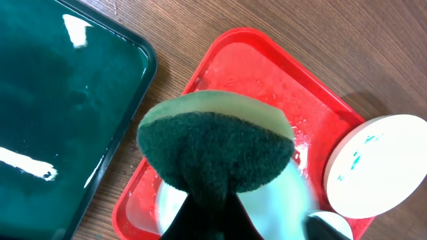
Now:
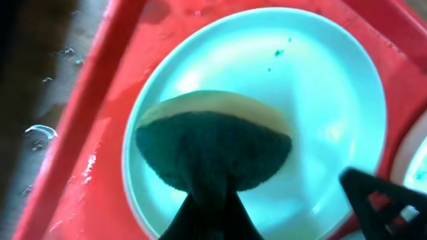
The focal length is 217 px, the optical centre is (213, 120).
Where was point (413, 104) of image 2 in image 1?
[336, 136]
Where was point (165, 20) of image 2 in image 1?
[205, 87]
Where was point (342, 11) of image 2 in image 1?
[296, 85]
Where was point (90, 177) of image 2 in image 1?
hidden
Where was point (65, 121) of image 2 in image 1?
hidden
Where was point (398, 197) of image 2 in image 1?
moved
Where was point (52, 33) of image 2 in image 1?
[150, 91]
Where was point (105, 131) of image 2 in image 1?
hidden
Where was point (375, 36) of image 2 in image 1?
[314, 99]
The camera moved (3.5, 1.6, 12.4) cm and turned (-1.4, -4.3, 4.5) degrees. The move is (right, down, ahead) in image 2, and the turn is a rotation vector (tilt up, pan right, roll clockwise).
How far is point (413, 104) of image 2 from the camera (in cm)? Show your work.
Match in image 1: (336, 136)
Lens distortion: small
Without the rotation = (336, 136) rotated by (1.4, 4.3, -4.5) degrees = (359, 121)
Disparity in x = 359 - 413 = -54 px
Pixels from centre = 359 - 213 = 146 px
Depth = (focal length * move right - pixels from centre * move ahead) / disparity = (217 * 3.5 - 146 * 12.4) / (-54) = (759.5 - 1810.4) / (-54) = -1050.9 / (-54) = 19.5 cm
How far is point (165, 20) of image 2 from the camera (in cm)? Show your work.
Match in image 1: (205, 87)
Lens distortion: small
Without the rotation = (205, 87) rotated by (1.4, 4.3, -4.5) degrees = (218, 82)
Disparity in y = 82 - 20 = 62 px
Pixels from centre = 82 - 120 = -38 px
Depth = (focal length * move down - pixels from centre * move ahead) / disparity = (217 * 1.6 - (-38) * 12.4) / 62 = (347.2 - (-471.2)) / 62 = 818.4 / 62 = 13.2 cm
